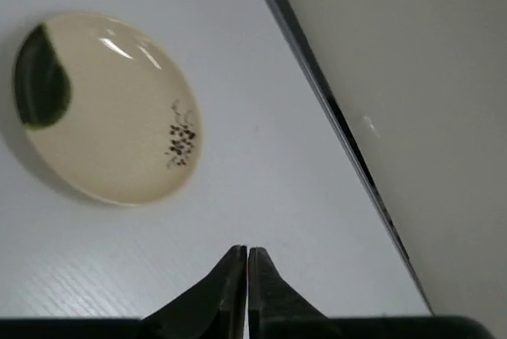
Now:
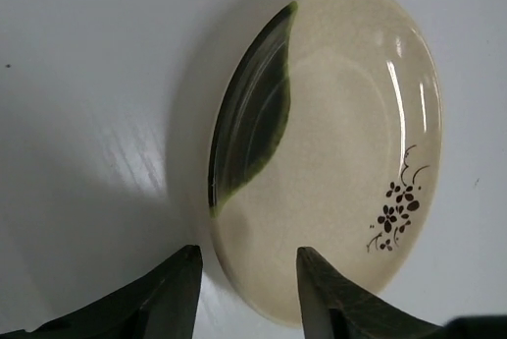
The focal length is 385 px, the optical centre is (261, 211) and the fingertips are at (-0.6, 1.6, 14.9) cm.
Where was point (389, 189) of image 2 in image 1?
[171, 129]
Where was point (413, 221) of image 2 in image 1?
[195, 145]
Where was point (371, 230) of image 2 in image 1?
[166, 155]
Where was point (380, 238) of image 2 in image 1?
[175, 159]
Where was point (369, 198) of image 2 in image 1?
[156, 135]
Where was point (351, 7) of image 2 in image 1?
[87, 21]
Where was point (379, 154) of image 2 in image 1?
[153, 108]
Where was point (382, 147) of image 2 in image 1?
[154, 104]
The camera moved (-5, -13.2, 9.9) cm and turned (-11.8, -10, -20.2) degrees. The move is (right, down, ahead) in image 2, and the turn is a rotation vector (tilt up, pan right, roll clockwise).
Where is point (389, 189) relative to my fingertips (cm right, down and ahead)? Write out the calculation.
Same point in image 1: (171, 129)
Lens distortion: small
With the camera's turn undone = (171, 129) rotated by (11.8, 10, 20.2) degrees = (284, 29)
Parallax in y = 29 - 189 = -160 px
Pixels from centre = 29 - 211 = -182 px
Depth = (focal length * move down - pixels from centre * move ahead) / parallax = (385 * (-13.2) - (-182) * 9.9) / (-160) = (-5082 - (-1801.8)) / (-160) = -3280.2 / (-160) = 20.5 cm
Right of the camera = (x - centre x) * depth / focal length = (389 - 261) * 20.5 / 385 = 6.8 cm
Down from the camera = (y - centre y) * depth / focal length = (189 - 211) * 20.5 / 385 = -1.2 cm
From the fingertips = (right, down, depth) - fingertips = (6.8, -1.2, 20.5) - (-0.6, 1.6, 14.9) = (7.4, -2.8, 5.6) cm
Would closing now pinch that exact spot? no
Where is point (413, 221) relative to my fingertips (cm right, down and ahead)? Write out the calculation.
Same point in image 1: (195, 145)
Lens distortion: small
With the camera's turn undone = (195, 145) rotated by (11.8, 10, 20.2) degrees = (302, 53)
Parallax in y = 53 - 221 = -168 px
Pixels from centre = 53 - 211 = -158 px
Depth = (focal length * move down - pixels from centre * move ahead) / parallax = (385 * (-13.2) - (-158) * 9.9) / (-168) = (-5082 - (-1564.2)) / (-168) = -3517.8 / (-168) = 20.9 cm
Right of the camera = (x - centre x) * depth / focal length = (413 - 261) * 20.9 / 385 = 8.3 cm
Down from the camera = (y - centre y) * depth / focal length = (221 - 211) * 20.9 / 385 = 0.5 cm
From the fingertips = (right, down, depth) - fingertips = (8.3, 0.5, 20.9) - (-0.6, 1.6, 14.9) = (8.9, -1.1, 6.0) cm
Would closing now pinch that exact spot? no
